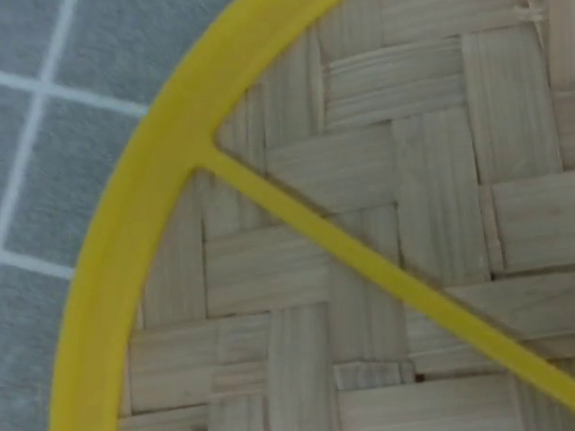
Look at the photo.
### Please verify whether the lens is less than 0.11 m from the spot at (26, 38). Reply YES or NO.
NO

### Depth estimate for the spot at (369, 86), please. [m]
Somewhere near 0.171 m.

### How far from the camera would you say the spot at (446, 11) is, in m?
Around 0.171 m.

### Find the distance between the spot at (358, 140) and the camera. [m]
Depth: 0.169 m.

